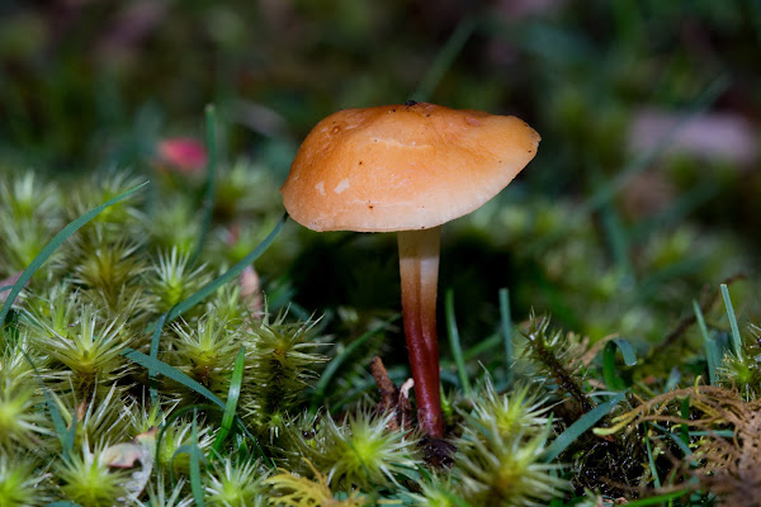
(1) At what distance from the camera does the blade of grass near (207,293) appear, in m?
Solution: ~0.18 m.
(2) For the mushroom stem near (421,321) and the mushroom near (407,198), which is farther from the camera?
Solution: The mushroom stem.
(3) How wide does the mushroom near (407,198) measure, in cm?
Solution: ~5 cm.
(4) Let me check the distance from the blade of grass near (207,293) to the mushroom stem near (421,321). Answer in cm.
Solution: ~4 cm.
